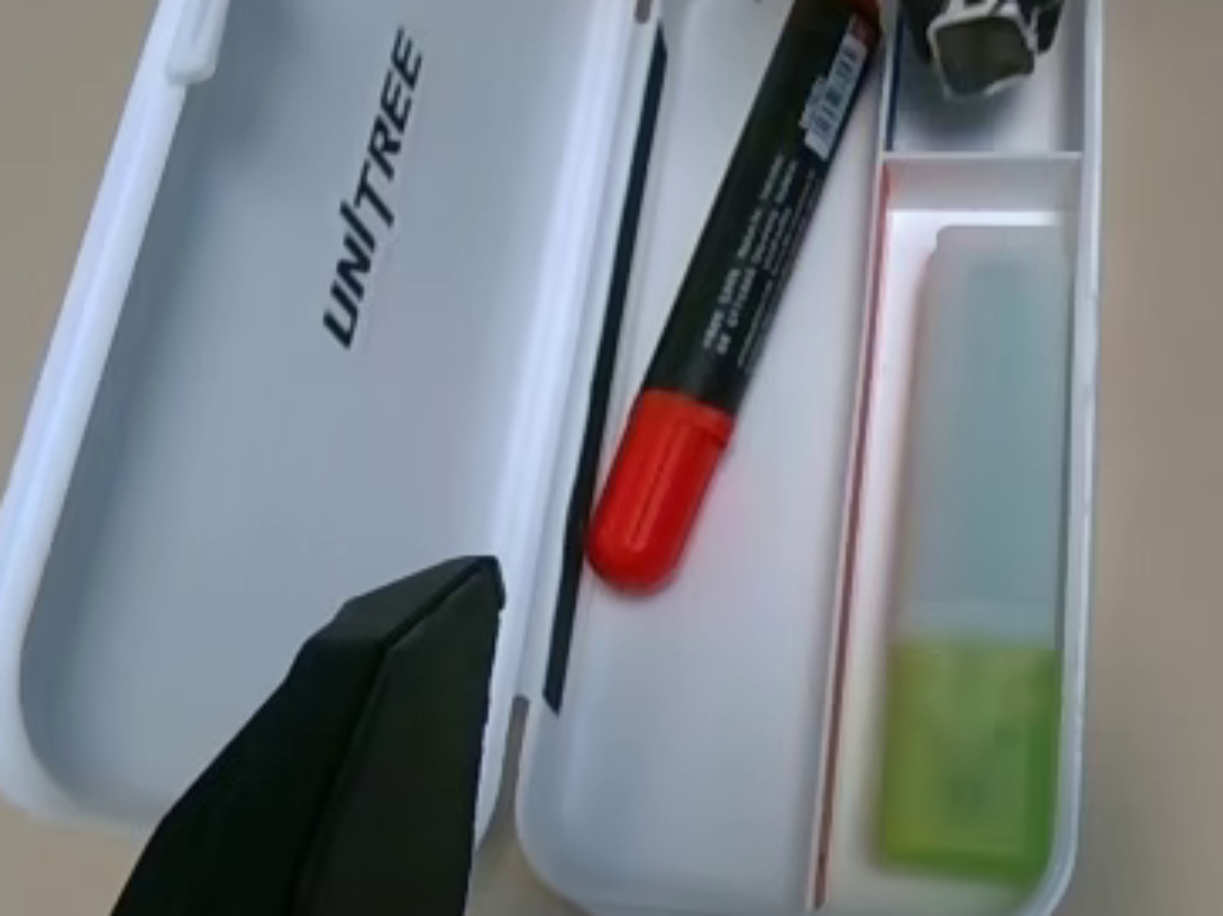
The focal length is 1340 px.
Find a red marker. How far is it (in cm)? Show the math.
Position in the image: (692, 392)
Edges: (691, 267), (775, 300)
Size in the image = √((775 - 691)² + (300 - 267)²) = 90 px
Real size ≈ 1.6 cm
Depth = focal length · real size / size in the image = 1340 · 1.6 / 90 = 23.8 cm
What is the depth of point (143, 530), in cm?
15.6
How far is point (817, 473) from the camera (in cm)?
23.1
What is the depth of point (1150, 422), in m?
0.231
